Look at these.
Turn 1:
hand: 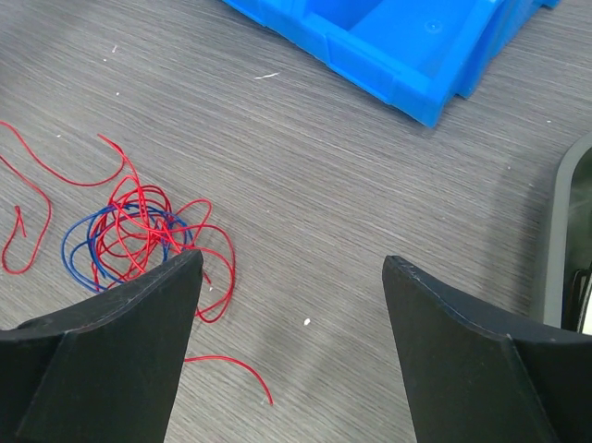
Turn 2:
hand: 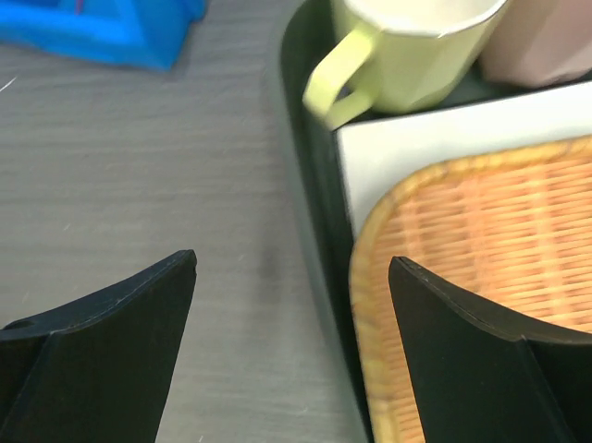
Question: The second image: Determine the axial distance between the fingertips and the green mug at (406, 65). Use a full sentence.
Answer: The approach depth from the fingertips to the green mug at (406, 65) is about 0.085 metres.

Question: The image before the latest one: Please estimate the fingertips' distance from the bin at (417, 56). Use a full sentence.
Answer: Measured from the fingertips, the bin at (417, 56) is 0.284 metres away.

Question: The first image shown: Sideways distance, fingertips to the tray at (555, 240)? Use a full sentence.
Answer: I need to move sideways to line up with the tray at (555, 240), and the move is 0.150 metres to the right.

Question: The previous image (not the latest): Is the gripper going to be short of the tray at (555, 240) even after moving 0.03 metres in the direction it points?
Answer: Yes.

